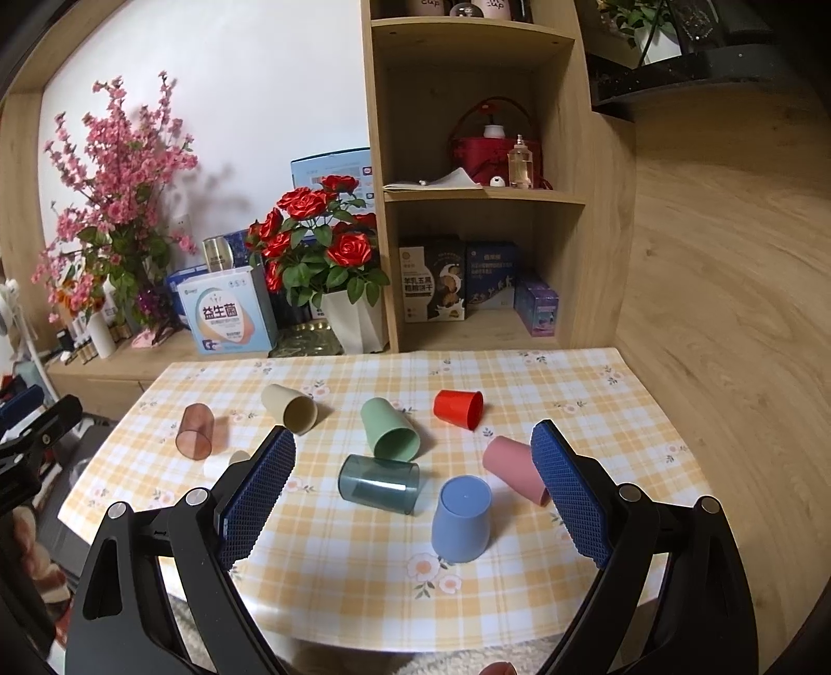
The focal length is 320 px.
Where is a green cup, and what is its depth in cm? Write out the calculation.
Pixel: (385, 430)
Endpoints: (368, 441), (408, 420)
Size in pixels = √((408 - 368)² + (441 - 420)²) = 45 px
Real size ≈ 6.4 cm
Depth = focal length × real size / size in pixels = 320 × 6.4 / 45 = 45.5 cm
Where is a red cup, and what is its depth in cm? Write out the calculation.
Pixel: (460, 408)
Endpoints: (457, 425), (459, 391)
Size in pixels = √((459 - 457)² + (425 - 391)²) = 34 px
Real size ≈ 5.4 cm
Depth = focal length × real size / size in pixels = 320 × 5.4 / 34 = 50.8 cm
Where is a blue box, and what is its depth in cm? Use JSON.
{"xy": [492, 261], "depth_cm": 88.9}
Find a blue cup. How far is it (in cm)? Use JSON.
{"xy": [463, 512], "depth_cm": 27.7}
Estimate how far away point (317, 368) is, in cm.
69.7
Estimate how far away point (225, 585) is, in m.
0.044
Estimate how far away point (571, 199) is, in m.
0.538
